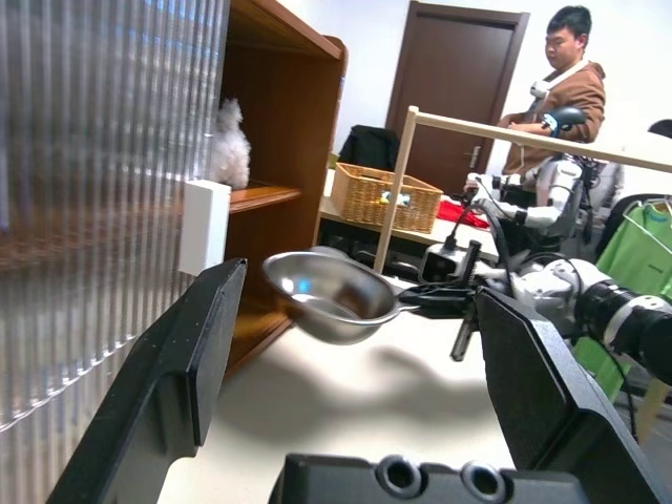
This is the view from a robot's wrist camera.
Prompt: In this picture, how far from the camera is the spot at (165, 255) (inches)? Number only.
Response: 9.9

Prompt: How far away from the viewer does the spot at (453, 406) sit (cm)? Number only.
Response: 41.9

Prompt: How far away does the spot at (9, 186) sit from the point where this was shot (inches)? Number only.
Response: 6.1

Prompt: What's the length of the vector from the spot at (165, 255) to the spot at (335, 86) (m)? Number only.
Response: 0.272

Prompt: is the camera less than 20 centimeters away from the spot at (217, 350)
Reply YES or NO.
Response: YES.

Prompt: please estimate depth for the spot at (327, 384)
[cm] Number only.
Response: 41.7

